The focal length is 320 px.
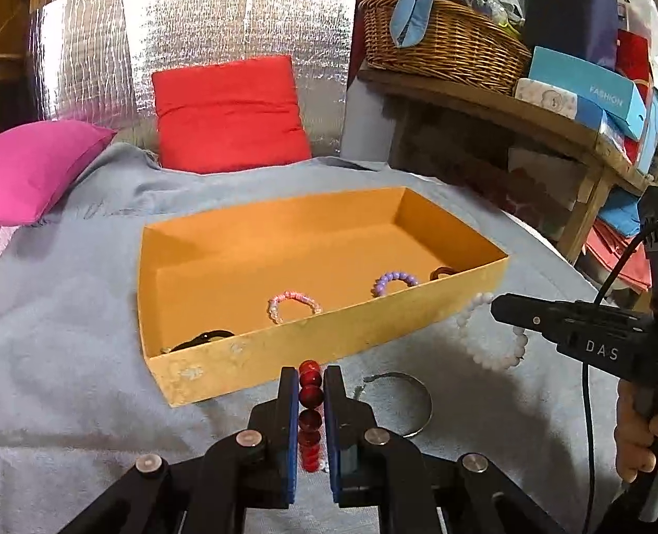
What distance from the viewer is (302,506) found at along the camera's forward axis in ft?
0.530

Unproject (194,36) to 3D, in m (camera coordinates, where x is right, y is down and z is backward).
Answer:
(-0.364, -0.675, -0.685)

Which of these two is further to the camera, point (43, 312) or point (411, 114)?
point (411, 114)

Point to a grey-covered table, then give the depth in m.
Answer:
(46, 395), 0.184 m

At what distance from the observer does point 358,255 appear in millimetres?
400

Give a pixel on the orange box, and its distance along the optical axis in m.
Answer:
(296, 348), 0.230 m

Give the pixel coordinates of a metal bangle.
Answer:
(403, 405)

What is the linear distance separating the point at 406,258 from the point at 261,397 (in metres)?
0.257

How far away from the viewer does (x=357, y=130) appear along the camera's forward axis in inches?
43.33

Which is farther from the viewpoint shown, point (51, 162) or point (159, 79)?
point (159, 79)

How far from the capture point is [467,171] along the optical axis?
0.981 meters

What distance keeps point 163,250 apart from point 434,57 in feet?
2.356

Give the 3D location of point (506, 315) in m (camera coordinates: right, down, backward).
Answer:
(0.126, 0.032, -0.200)

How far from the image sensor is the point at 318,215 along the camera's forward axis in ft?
1.357

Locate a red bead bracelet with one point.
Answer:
[310, 415]

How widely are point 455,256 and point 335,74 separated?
0.817 m

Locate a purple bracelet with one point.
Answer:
[393,283]

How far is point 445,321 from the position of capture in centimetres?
31.7

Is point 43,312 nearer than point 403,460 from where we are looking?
No

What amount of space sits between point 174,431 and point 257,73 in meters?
0.903

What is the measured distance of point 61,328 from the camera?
250mm

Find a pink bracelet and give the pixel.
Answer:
(293,301)

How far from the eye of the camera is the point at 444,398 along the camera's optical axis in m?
0.239
